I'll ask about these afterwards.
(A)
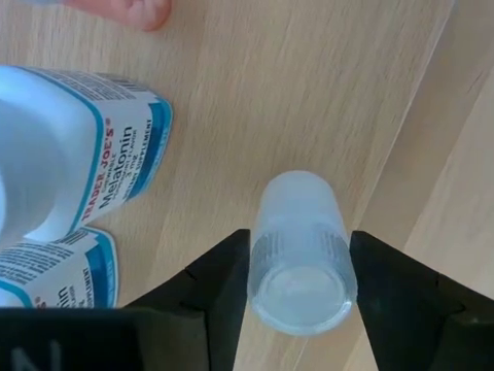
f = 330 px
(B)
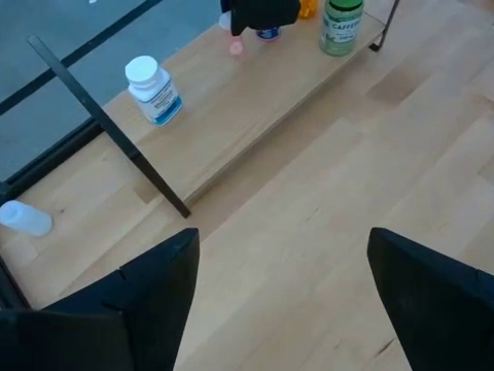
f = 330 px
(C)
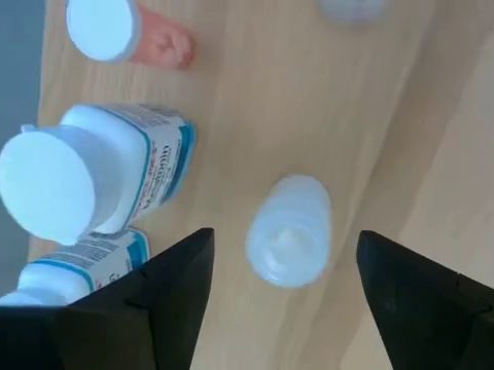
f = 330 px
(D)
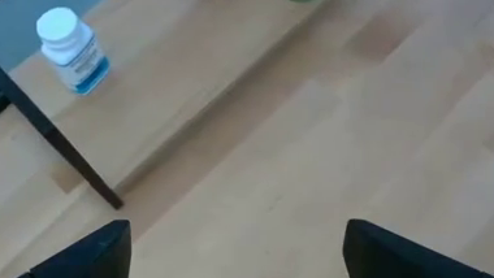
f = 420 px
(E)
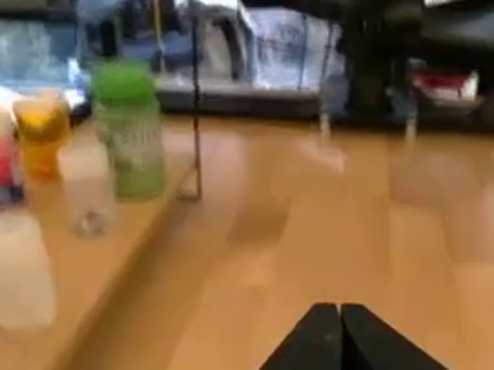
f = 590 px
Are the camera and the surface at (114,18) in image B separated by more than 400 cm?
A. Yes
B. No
B
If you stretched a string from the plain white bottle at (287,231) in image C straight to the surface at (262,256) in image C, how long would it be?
1.4 cm
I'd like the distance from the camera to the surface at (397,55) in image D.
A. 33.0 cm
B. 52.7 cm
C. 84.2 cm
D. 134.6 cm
B
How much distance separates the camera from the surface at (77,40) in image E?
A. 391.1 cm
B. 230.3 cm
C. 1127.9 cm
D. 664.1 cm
B
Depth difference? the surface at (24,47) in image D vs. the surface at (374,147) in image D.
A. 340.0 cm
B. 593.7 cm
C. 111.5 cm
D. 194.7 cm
C
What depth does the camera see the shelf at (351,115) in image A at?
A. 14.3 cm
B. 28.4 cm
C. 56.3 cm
A
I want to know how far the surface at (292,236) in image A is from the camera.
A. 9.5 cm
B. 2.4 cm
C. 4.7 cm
A
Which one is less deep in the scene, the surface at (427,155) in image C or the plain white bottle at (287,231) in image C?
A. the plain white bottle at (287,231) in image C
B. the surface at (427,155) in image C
A
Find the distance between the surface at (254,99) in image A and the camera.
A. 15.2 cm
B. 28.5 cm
A
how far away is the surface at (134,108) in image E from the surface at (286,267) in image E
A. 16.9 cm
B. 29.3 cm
A
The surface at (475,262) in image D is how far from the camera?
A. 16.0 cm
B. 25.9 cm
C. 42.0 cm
C
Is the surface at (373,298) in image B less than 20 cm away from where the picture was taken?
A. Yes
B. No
B
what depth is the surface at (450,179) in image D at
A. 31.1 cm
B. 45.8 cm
B
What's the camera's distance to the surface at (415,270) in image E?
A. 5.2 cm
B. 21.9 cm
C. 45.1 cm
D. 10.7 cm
C
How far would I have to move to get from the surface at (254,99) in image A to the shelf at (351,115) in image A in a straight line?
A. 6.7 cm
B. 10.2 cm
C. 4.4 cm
C
